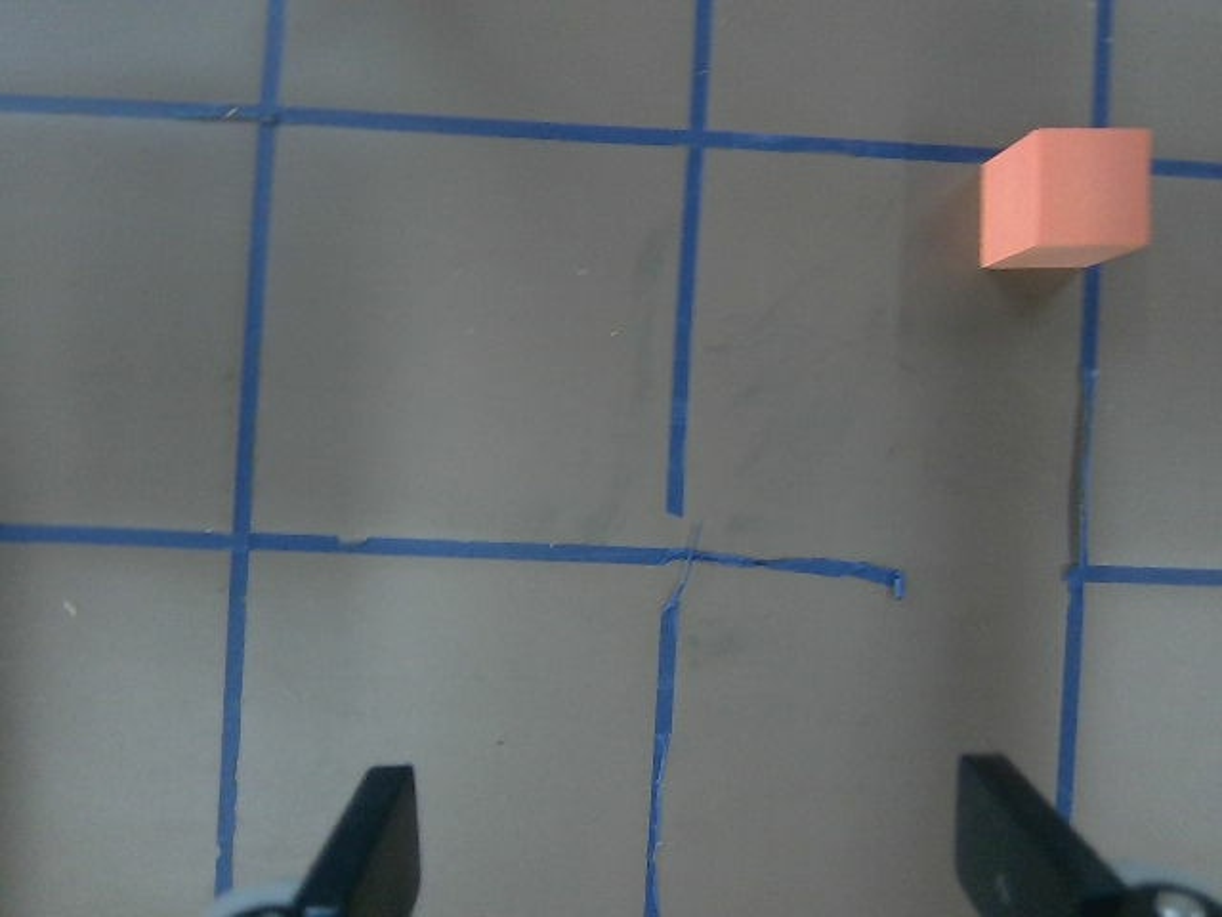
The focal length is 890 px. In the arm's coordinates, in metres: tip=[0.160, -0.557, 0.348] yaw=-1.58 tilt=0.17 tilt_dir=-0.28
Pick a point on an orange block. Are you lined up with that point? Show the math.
Orange block: at (1062, 191)
Where the gripper would land: (615, 598)
Error right in the picture ≈ 0.231 m
Error up in the picture ≈ 0.207 m
Picture right, in the arm's axes = (cos(yaw), sin(yaw)) = (cos(-1.58), sin(-1.58)) = (-0.009, -1.000)
Picture up, in the arm's axes = (-sin(yaw), cos(yaw)) = (1.000, -0.009)
Move = error right · picture right + error up · picture up = 0.231 · (-0.009, -1.000) + 0.207 · (1.000, -0.009) = (0.205, -0.233) m
Target = tip + move = (0.160, -0.557) + (0.205, -0.233) = (0.365, -0.790) m
Distance to move = √(0.205² + (-0.233)²) = 0.310 m
Lined up (within 0.02 m)? 0.310 ≥ 0.02, so no
